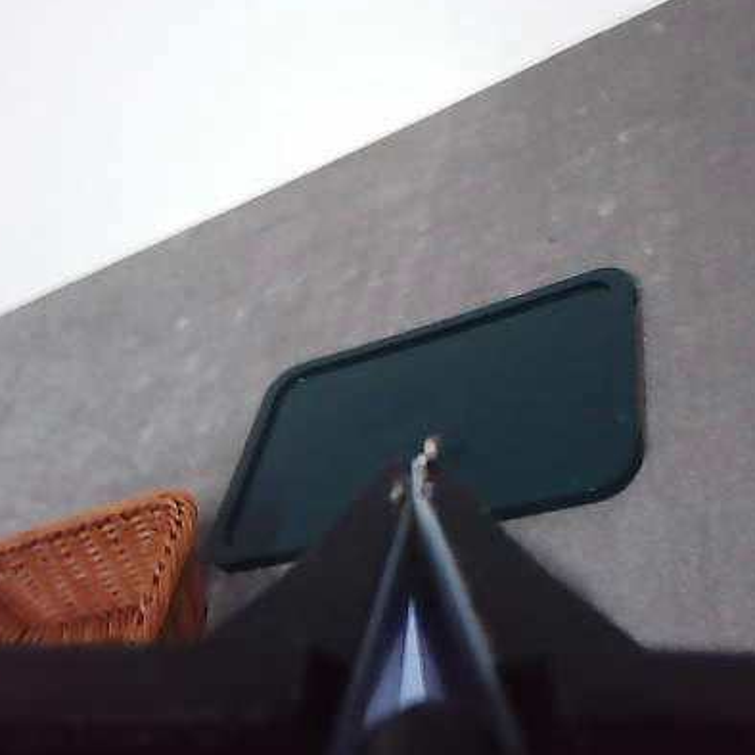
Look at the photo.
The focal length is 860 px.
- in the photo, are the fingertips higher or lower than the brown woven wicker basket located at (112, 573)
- The fingertips are higher in the photo.
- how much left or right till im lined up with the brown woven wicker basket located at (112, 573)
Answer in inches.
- About 7.0 in left.
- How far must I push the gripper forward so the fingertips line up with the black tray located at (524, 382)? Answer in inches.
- Looks like 12.4 in.
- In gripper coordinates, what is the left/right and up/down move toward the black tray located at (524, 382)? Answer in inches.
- Shift 2.4 in right and 5.4 in down.
